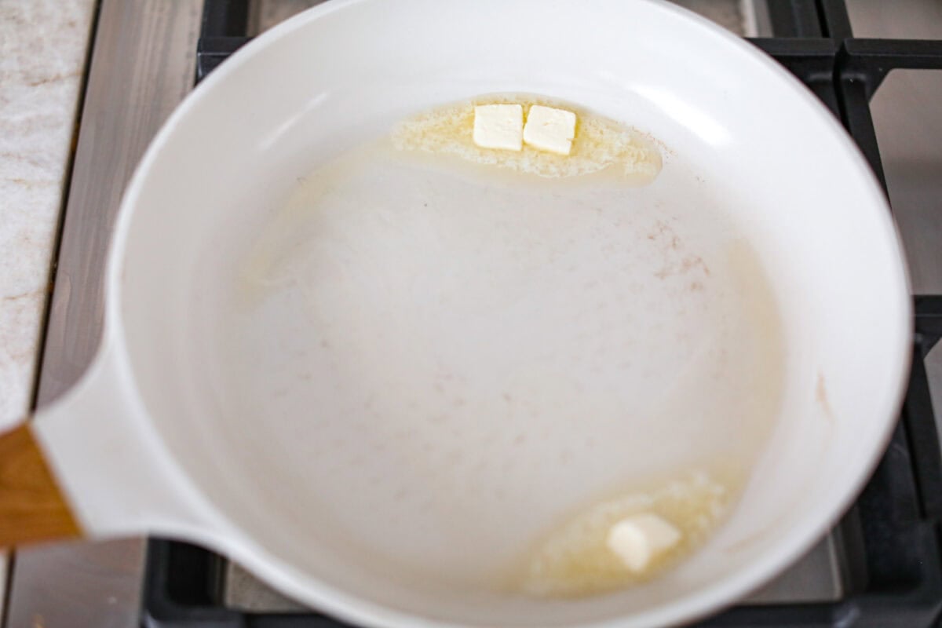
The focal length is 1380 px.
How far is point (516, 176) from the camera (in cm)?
52.4
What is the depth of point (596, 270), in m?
0.506
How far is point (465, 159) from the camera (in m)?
0.526
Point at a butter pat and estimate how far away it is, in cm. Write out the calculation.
Location: (641, 539)
Opposite edges: (608, 548), (678, 530)
Size in the image = √((678 − 608)² + (548 − 530)²) = 72 px
Actual size ≈ 2.3 cm
Depth = focal length × actual size / size in the image = 1380 × 2.3 / 72 = 44.1 cm
